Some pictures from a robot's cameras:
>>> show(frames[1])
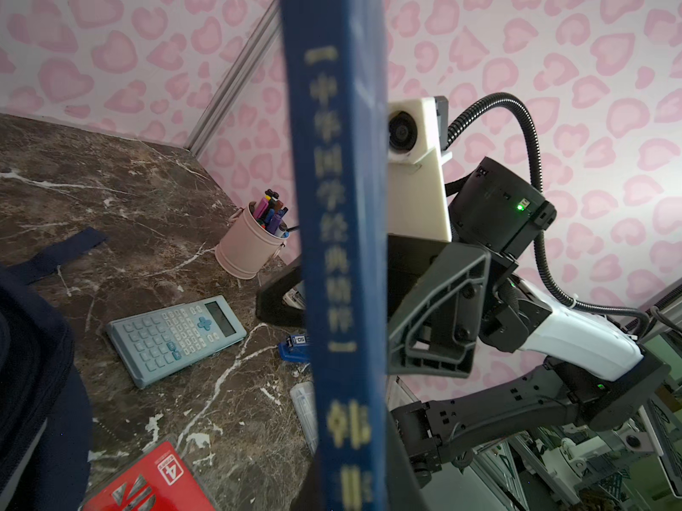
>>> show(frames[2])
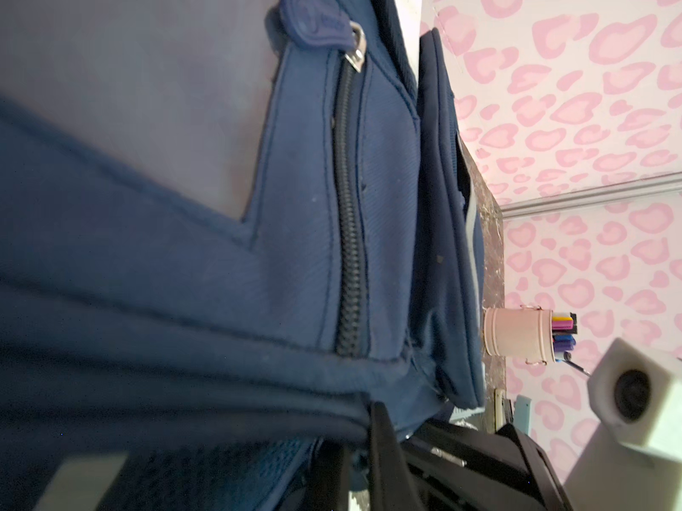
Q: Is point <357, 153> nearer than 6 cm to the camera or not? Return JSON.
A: {"value": false}
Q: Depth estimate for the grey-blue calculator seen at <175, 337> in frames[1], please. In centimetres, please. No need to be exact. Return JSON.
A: {"value_cm": 38}
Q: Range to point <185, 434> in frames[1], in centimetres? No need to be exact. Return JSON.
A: {"value_cm": 34}
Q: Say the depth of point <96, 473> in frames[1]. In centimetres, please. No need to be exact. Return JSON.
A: {"value_cm": 27}
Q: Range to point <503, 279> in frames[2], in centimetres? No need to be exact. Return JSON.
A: {"value_cm": 74}
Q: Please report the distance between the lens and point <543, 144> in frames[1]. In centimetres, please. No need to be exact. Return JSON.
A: {"value_cm": 58}
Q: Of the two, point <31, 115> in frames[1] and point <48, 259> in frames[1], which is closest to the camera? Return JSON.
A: {"value": "point <48, 259> in frames[1]"}
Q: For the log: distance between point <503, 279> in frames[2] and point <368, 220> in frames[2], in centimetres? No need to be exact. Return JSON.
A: {"value_cm": 78}
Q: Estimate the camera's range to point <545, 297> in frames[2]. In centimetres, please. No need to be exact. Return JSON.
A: {"value_cm": 72}
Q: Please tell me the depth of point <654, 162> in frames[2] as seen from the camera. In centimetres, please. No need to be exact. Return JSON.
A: {"value_cm": 58}
